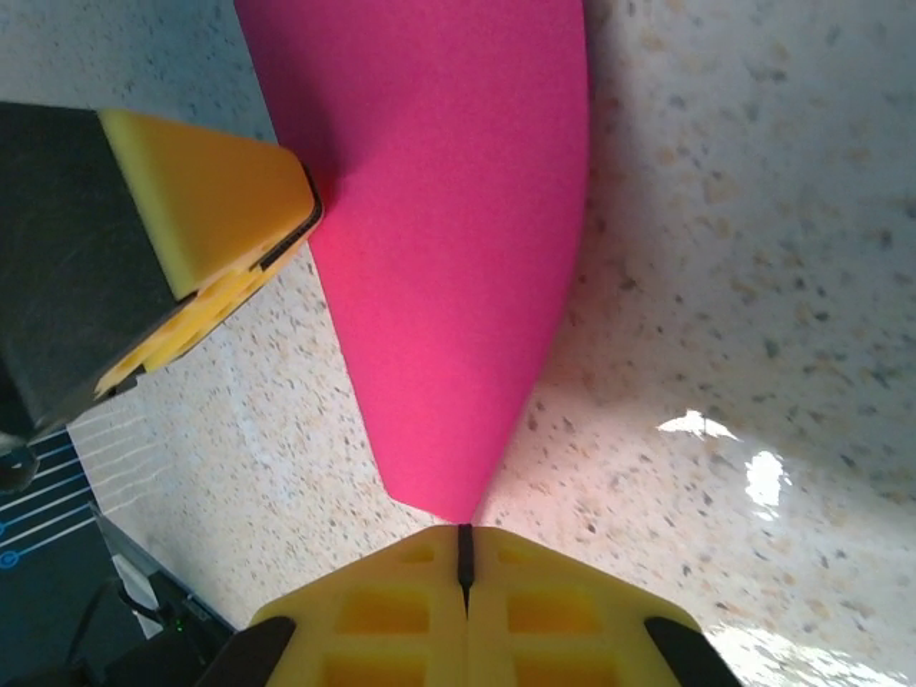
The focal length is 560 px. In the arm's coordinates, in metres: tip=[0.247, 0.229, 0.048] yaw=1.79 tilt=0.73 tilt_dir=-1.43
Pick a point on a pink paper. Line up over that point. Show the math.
Pink paper: pixel (434, 115)
Spot straight below the gripper: (593, 451)
Offset right in the image: about -0.039 m
Offset up in the image: about 0.067 m
Image right, in the arm's axes = (cos(yaw), sin(yaw)) = (cos(1.79), sin(1.79)) = (-0.217, 0.976)
Image up, in the arm's axes = (-sin(yaw), cos(yaw)) = (-0.976, -0.217)
Move = offset right * image right + offset up * image up = -0.039 * (-0.217, 0.976) + 0.067 * (-0.976, -0.217) = (-0.057, -0.053) m
Target = tip + move = (0.247, 0.229) + (-0.057, -0.053) = (0.190, 0.176) m
Length of the move = sqrt((-0.057)^2 + (-0.053)^2) = 0.078 m
Lined up before the move (within 0.02 m)? 0.078 >= 0.02, so no
